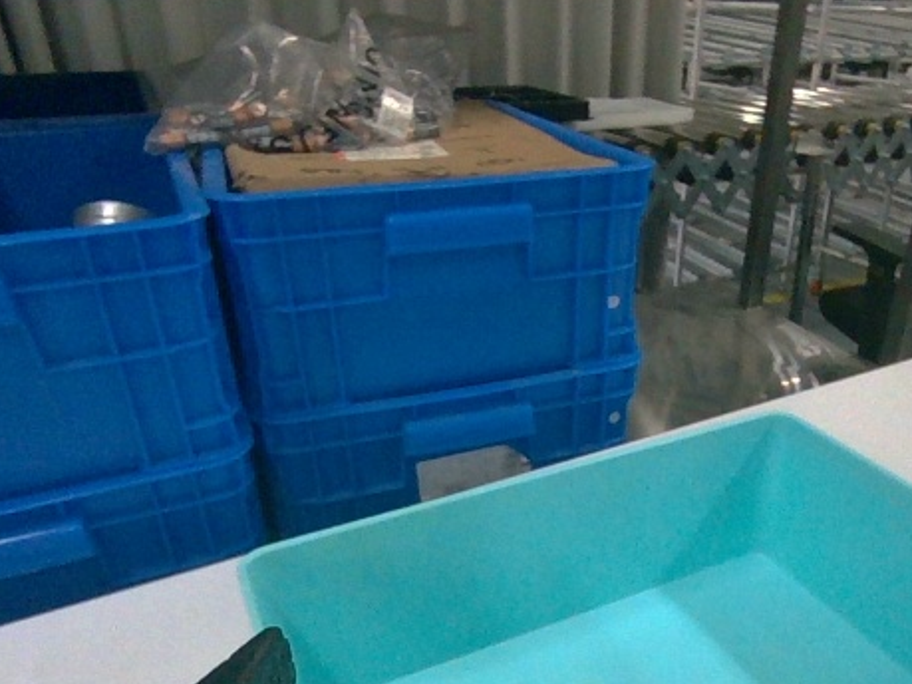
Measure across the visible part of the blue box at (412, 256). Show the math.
Real span ≈ 30.7 cm
Opposite edges: (228, 287), (638, 220)
Span in pixels = √((638 - 228)² + (287 - 220)²) = 415 px
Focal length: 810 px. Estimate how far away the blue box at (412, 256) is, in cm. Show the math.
Depth = focal length × real span / span in pixels = 810 × 30.7 / 415 = 59.9 cm
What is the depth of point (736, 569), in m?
0.503
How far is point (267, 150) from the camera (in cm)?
66.6
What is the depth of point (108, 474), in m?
0.508
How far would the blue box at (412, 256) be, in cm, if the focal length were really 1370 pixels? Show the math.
Depth = focal length × real span / span in pixels = 1370 × 30.7 / 415 = 101.3 cm
